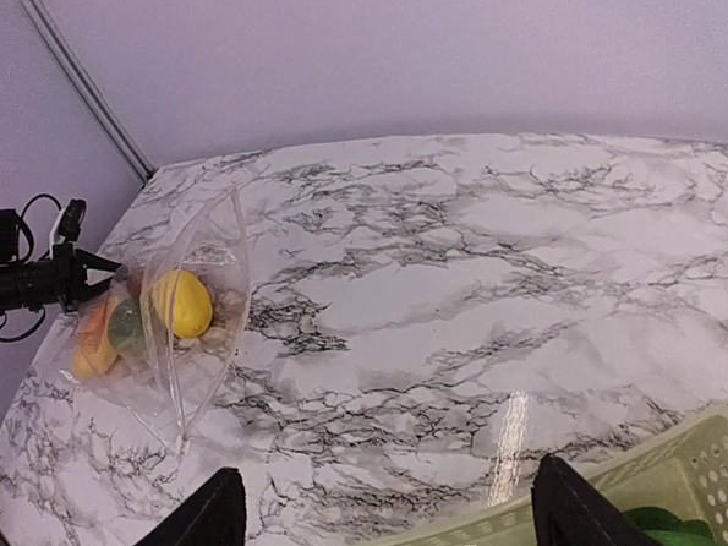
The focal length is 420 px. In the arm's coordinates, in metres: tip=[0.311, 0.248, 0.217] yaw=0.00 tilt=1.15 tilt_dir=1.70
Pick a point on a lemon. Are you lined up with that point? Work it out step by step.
Lemon: pixel (191, 311)
Going straight down, the gripper lands at: (452, 528)
Offset right in the image ~ -0.253 m
Offset up in the image ~ 0.211 m
Image right, in the arm's axes = (cos(yaw), sin(yaw)) = (cos(0.00), sin(0.00)) = (1.000, 0.000)
Image up, in the arm's axes = (-sin(yaw), cos(yaw)) = (0.000, 1.000)
Move = offset right * image right + offset up * image up = -0.253 * (1.000, 0.000) + 0.211 * (0.000, 1.000) = (-0.253, 0.211) m
Target = tip + move = (0.311, 0.248) + (-0.253, 0.211) = (0.058, 0.459) m
Length of the move = sqrt((-0.253)**2 + 0.211**2) = 0.329 m
Lined up (within 0.02 m)? 0.329 >= 0.02, so no
